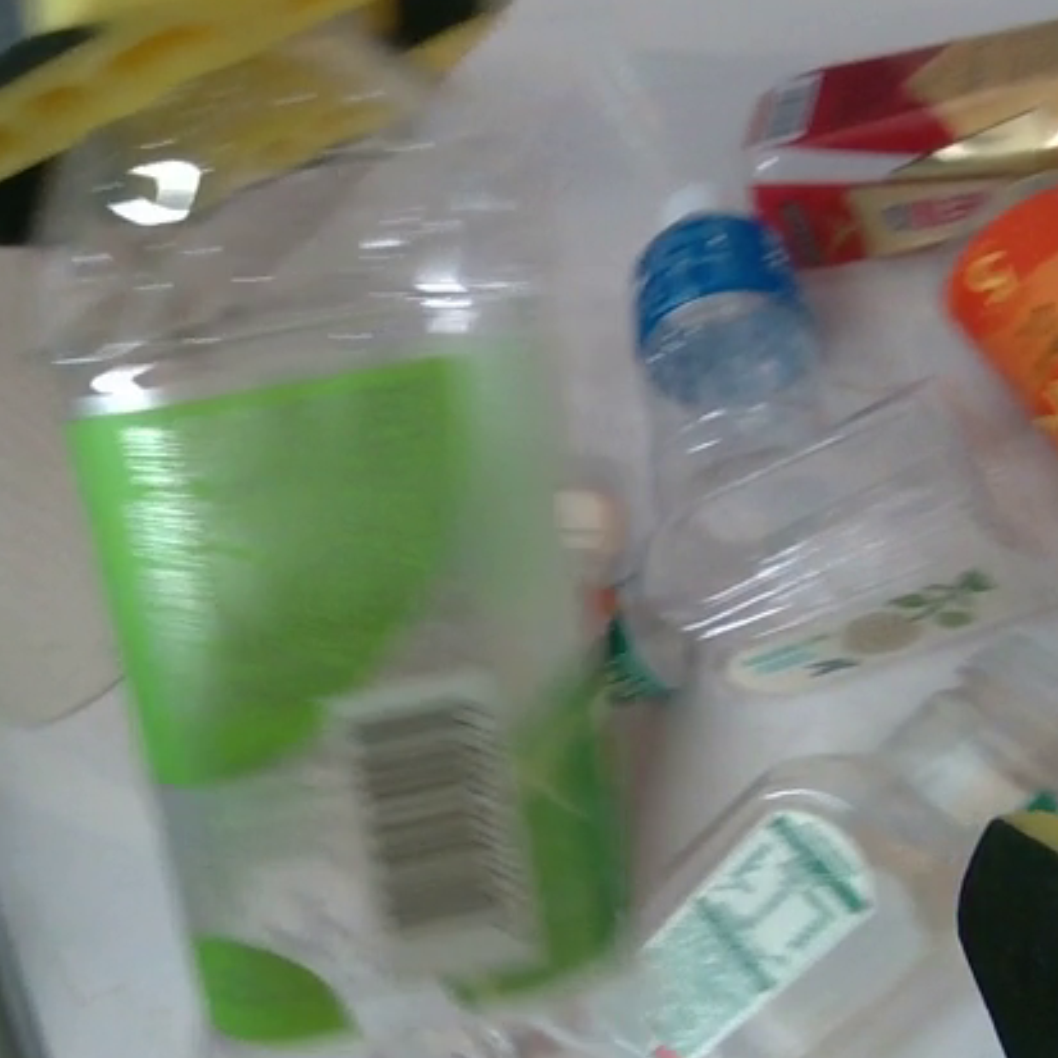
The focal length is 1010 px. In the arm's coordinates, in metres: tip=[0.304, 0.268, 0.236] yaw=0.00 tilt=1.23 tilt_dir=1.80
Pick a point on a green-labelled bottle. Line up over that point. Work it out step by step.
Green-labelled bottle: at (318, 575)
Going straight down, the gripper lands at: (578, 920)
Gap right in the image ≈ -0.007 m
Gap up in the image ≈ 0.024 m
Image right, in the arm's axes = (cos(yaw), sin(yaw)) = (cos(0.00), sin(0.00)) = (1.000, 0.000)
Image up, in the arm's axes = (-sin(yaw), cos(yaw)) = (0.000, 1.000)
Move = gap right * image right + gap up * image up = -0.007 * (1.000, 0.000) + 0.024 * (0.000, 1.000) = (-0.007, 0.024) m
New position = tip + move = (0.304, 0.268) + (-0.007, 0.024) = (0.297, 0.292) m
Length of the move = sqrt((-0.007)^2 + 0.024^2) = 0.025 m
Lined up to begin with (within 0.02 m)? 0.025 >= 0.02, so no
